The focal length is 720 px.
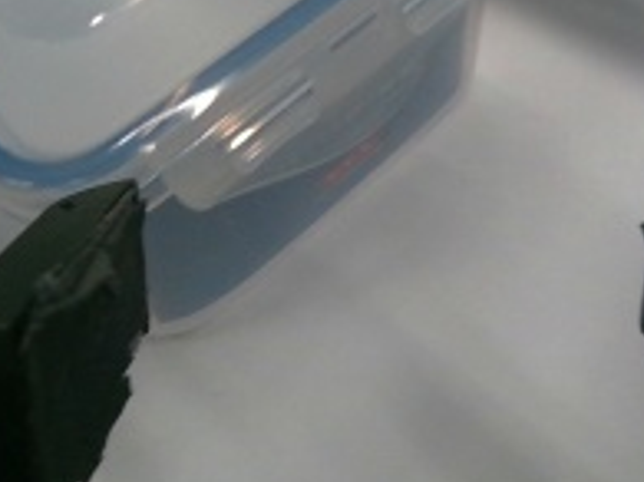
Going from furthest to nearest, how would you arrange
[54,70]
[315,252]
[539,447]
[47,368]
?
[315,252]
[539,447]
[54,70]
[47,368]

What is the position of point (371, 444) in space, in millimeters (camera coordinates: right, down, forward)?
(10, 42, 152)

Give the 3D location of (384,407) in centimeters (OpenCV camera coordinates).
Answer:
(1.3, 3.5, 15.5)

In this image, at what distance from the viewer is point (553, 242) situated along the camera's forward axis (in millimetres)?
169

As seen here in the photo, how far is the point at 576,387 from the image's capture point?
0.500 ft

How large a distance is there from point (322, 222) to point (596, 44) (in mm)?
95

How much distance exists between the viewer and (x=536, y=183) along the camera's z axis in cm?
17.8

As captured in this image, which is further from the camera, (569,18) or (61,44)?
(569,18)

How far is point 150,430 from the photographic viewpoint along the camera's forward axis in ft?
0.518

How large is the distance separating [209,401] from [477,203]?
7.8cm

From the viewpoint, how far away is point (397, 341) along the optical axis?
162 mm

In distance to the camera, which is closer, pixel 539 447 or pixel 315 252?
pixel 539 447

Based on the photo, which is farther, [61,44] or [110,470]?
[110,470]

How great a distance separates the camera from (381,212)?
0.178 meters

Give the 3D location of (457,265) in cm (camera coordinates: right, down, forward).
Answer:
(3.2, 0.6, 16.9)

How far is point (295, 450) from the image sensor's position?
0.501 ft

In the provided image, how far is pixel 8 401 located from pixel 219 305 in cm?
10.5

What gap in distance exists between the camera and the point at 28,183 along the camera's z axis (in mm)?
115

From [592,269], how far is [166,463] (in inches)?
4.07

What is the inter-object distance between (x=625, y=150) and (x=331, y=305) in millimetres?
85

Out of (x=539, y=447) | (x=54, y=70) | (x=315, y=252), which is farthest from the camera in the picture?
(x=315, y=252)

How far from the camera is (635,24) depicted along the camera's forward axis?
0.199 meters

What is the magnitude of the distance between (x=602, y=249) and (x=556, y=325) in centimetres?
2.3
